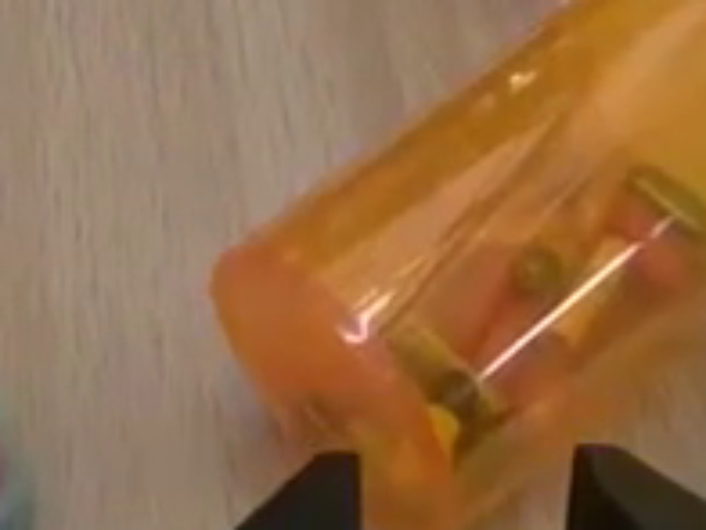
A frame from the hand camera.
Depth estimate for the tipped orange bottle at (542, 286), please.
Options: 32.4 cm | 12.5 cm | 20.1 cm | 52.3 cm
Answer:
12.5 cm
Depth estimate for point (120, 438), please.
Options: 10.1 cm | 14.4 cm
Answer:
14.4 cm
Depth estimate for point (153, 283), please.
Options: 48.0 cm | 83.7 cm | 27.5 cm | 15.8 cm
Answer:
15.8 cm
